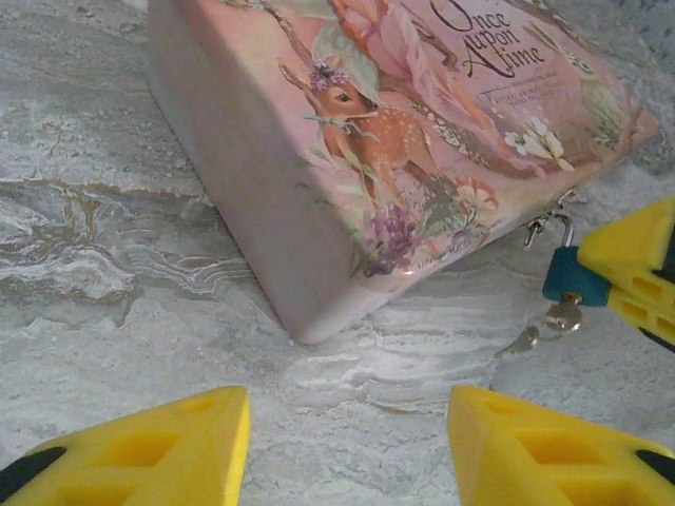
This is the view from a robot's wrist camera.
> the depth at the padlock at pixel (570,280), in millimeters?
Somewhere near 174 millimeters.
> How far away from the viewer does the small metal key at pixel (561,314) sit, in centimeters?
Maybe 17.6 centimeters.
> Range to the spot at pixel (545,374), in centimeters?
It's roughly 24.7 centimeters from the lens.
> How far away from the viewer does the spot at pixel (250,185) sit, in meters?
0.164 meters from the camera.
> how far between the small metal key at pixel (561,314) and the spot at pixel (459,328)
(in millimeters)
Looks like 68 millimeters.
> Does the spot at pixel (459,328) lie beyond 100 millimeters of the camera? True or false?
true
